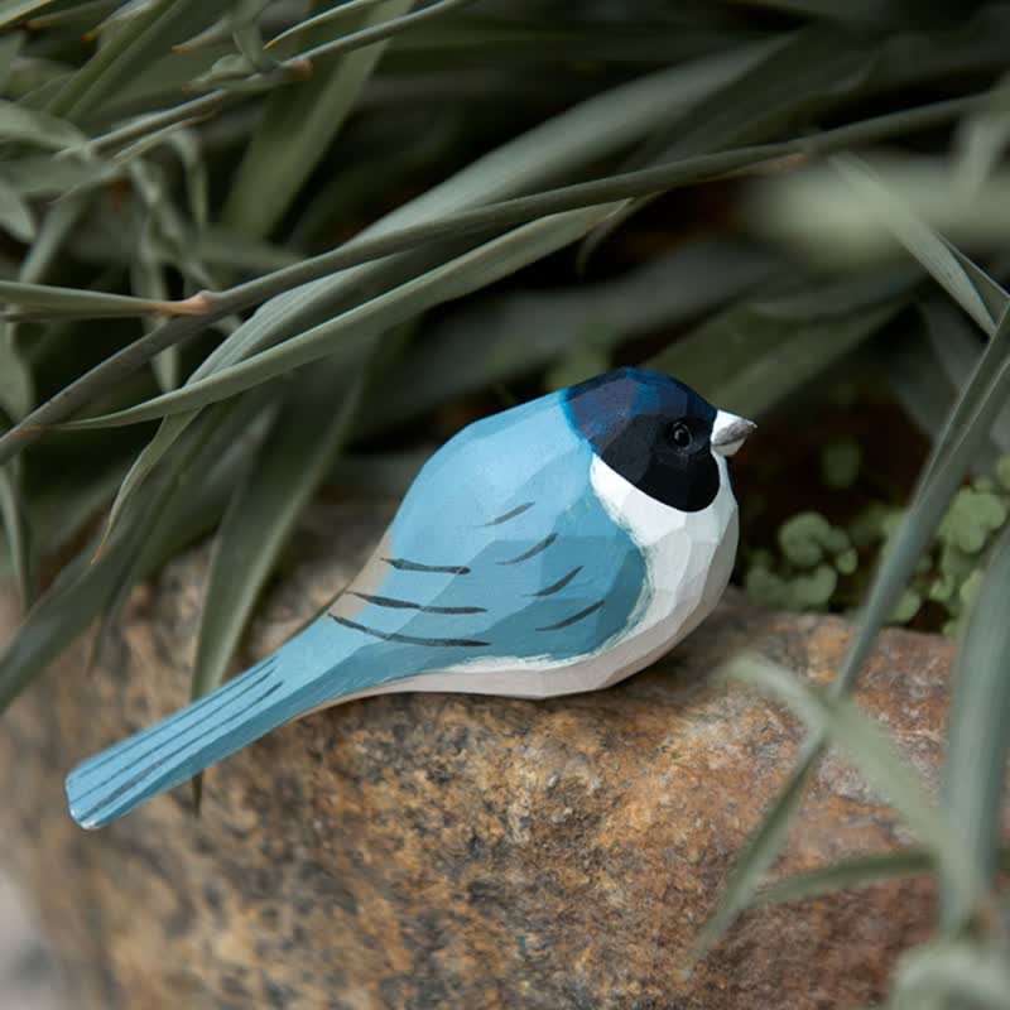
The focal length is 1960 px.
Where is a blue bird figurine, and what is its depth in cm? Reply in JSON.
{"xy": [491, 576], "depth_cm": 25.0}
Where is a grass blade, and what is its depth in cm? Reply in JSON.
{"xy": [373, 314], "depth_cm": 25.7}
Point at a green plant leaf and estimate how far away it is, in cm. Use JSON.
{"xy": [456, 193], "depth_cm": 28.6}
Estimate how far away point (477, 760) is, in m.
0.267
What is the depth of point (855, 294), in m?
0.313
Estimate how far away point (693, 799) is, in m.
0.255
